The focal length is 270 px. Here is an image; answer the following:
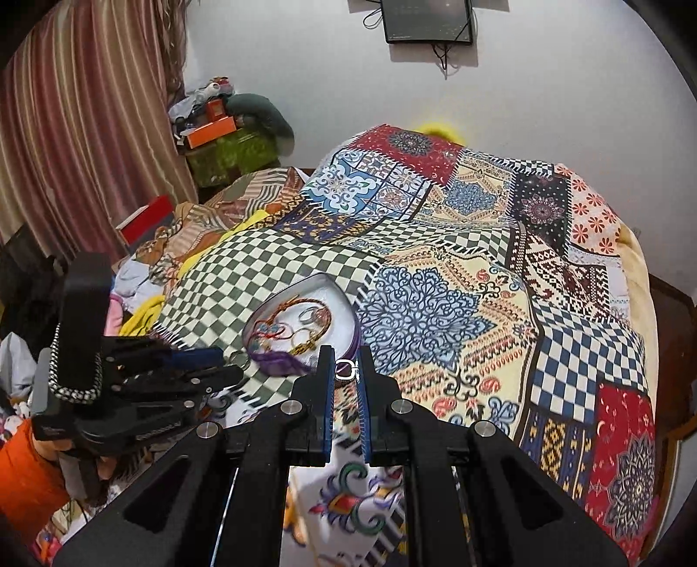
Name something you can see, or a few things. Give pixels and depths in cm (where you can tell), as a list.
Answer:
- tin (279, 361): 20.6 cm
- small silver ring (345, 370)
- curtain (88, 131)

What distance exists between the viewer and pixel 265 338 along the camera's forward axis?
22.0cm

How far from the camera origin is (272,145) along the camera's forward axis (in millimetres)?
1524

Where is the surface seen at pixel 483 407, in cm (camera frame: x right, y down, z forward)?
(9.8, 8.0, 15.1)

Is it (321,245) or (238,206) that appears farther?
(238,206)

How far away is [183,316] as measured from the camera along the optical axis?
278 millimetres

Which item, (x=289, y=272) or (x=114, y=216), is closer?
(x=289, y=272)

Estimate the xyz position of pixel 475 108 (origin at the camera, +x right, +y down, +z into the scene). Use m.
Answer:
(0.632, -0.832, 0.918)

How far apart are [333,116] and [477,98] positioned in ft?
2.605

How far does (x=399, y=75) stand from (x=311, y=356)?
135.9 cm

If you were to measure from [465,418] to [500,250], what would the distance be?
234 mm

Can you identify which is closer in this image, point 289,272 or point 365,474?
point 365,474

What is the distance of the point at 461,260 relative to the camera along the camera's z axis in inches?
11.26

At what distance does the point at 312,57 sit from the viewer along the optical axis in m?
1.056

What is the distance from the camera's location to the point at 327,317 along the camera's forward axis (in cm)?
22.0

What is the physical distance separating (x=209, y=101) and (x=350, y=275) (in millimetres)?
1466

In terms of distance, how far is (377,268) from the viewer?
0.275 meters

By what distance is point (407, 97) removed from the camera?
104.1 cm
